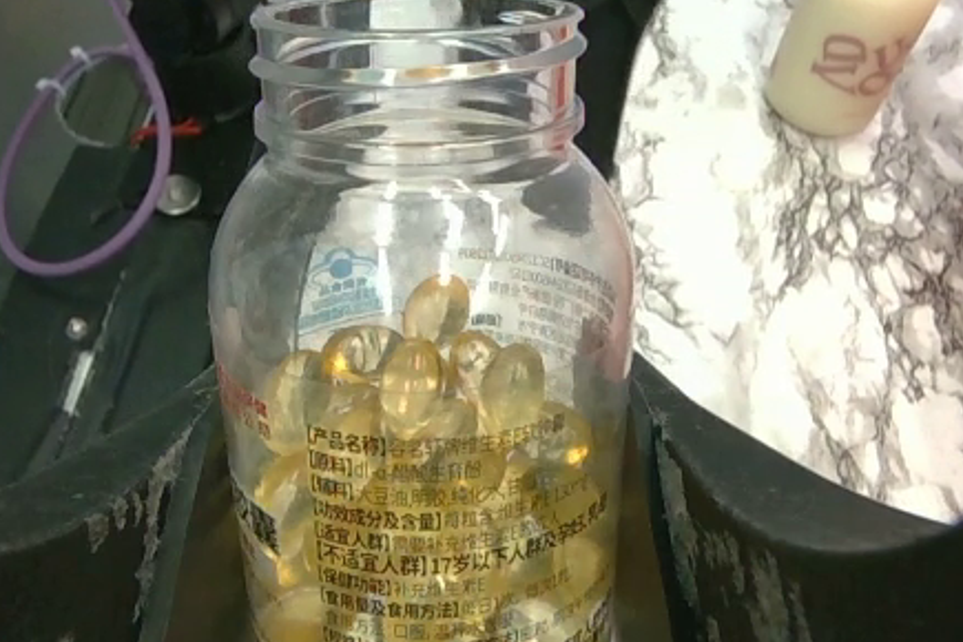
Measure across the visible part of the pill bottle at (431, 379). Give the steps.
Physical span ≈ 4.6 cm
Edges: (220, 379), (625, 379)
Span in pixels = 625 − 220 = 405 px
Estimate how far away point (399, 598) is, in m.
0.09
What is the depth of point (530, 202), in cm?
9.0
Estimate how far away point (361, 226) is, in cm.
8.7
